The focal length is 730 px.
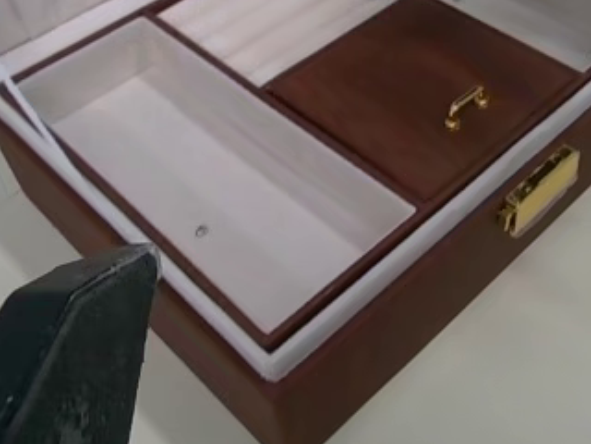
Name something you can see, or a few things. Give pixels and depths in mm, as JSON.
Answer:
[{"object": "tray", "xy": [218, 152], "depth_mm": 273}, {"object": "gold handle", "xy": [457, 108], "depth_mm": 233}]

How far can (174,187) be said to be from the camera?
266 mm

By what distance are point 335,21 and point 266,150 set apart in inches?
2.44

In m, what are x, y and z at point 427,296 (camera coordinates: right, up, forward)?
(0.041, -0.023, 0.227)

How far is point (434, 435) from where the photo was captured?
23.1cm

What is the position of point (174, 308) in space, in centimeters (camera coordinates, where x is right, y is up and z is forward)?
(-3.5, -2.5, 21.6)

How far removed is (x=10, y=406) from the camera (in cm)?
6.3

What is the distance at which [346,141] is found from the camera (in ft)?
0.772

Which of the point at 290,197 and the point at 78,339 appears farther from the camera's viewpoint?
the point at 290,197

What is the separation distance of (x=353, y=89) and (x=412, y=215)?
6.0 centimetres

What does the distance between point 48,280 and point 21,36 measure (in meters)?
0.239

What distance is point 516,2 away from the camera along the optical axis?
0.319m

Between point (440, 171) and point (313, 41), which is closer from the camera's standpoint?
point (440, 171)

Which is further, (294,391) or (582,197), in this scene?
(582,197)

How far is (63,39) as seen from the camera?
11.50 inches

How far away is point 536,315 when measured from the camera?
0.833ft

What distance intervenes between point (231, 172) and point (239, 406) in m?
0.084

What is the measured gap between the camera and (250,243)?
0.244m
